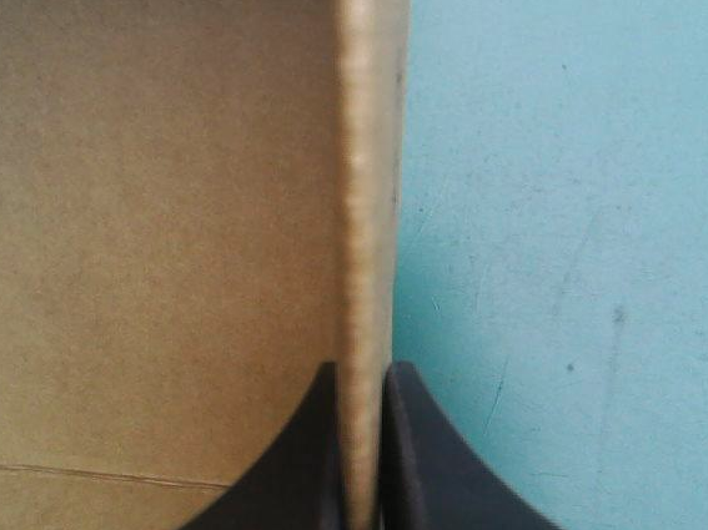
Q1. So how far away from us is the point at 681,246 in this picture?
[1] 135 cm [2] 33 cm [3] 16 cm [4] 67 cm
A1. 2

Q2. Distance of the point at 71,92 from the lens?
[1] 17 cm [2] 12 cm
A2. 1

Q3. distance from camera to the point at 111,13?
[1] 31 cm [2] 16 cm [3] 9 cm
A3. 2

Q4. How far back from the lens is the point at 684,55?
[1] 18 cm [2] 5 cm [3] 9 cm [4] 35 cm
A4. 4

